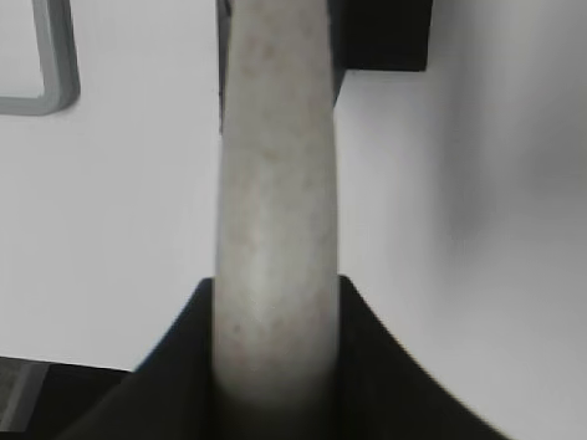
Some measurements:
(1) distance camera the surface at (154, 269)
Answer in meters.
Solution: roughly 0.288 m
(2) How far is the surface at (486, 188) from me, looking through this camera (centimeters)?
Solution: roughly 24.7 cm
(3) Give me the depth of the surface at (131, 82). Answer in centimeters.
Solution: roughly 25.1 cm
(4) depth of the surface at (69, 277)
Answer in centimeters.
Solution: roughly 29.8 cm
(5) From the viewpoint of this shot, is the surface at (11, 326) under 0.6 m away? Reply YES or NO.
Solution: YES
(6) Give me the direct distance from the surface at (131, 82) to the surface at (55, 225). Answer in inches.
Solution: roughly 3.2 in
